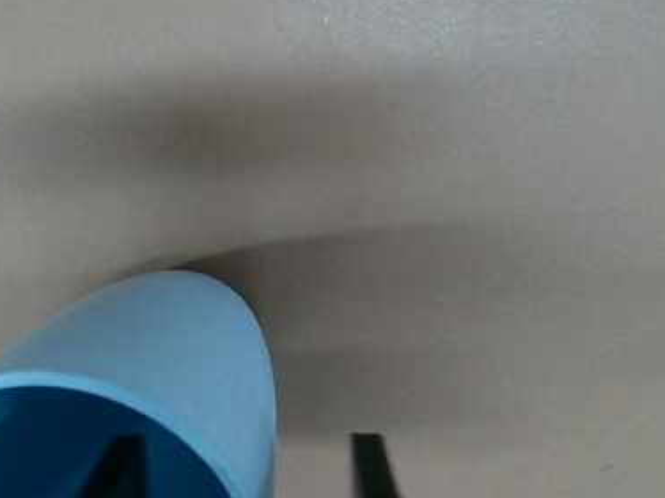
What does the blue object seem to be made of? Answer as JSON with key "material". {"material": "plastic"}
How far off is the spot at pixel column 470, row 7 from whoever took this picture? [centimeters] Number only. 20.2
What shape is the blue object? rounded and hollow, like a cup
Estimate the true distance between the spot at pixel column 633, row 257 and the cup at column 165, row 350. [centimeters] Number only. 15.3
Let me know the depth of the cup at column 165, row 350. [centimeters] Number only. 14.1
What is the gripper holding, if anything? nothing clearly gripped yet
